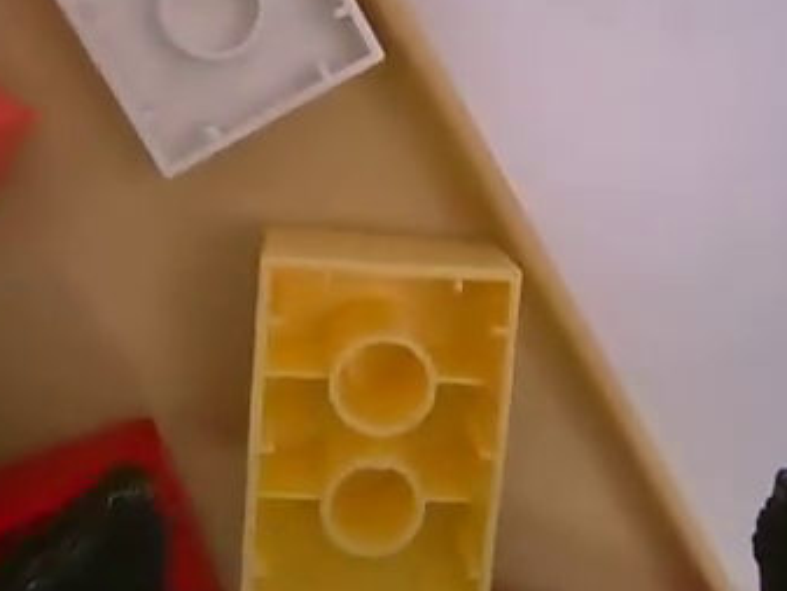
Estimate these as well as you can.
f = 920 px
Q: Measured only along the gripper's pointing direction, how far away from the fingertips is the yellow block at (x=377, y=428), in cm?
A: 1.6 cm
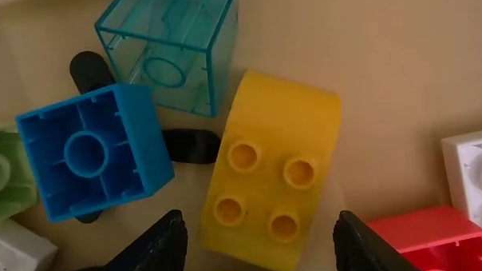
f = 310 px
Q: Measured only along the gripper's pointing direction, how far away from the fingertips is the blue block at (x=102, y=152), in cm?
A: 0.8 cm
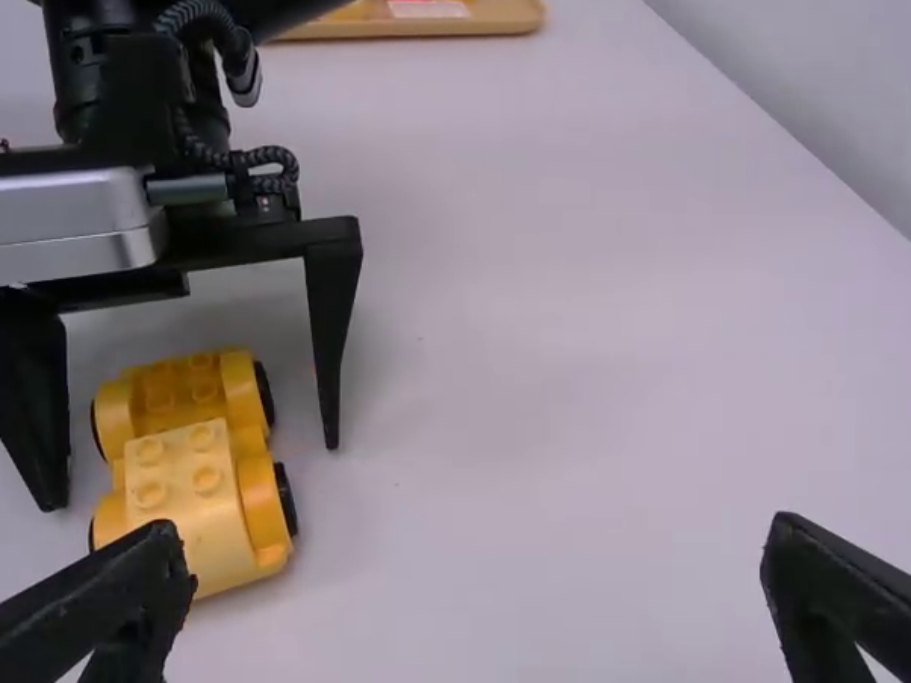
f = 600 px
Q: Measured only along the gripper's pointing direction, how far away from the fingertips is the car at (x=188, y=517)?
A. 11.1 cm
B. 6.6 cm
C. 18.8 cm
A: B.
